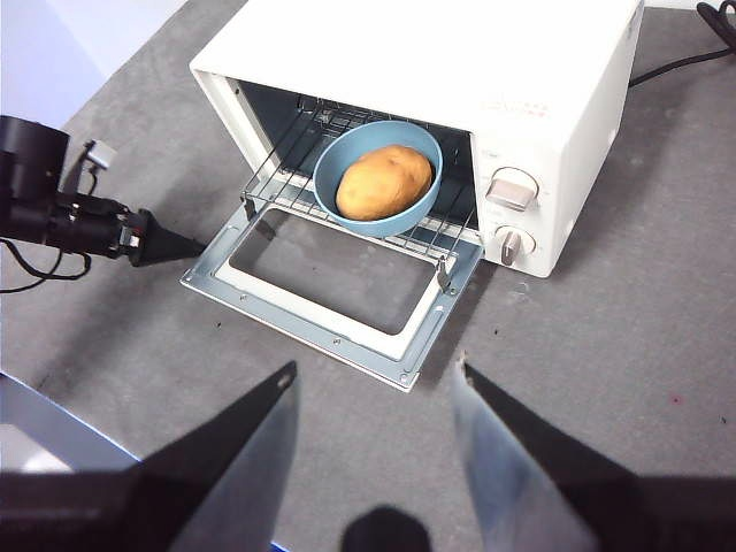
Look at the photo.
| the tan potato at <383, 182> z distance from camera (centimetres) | 45.4 |
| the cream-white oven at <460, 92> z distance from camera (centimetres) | 39.0 |
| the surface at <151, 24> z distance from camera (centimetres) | 96.9 |
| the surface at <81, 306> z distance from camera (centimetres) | 63.7 |
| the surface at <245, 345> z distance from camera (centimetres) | 56.0 |
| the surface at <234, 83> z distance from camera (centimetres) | 50.3 |
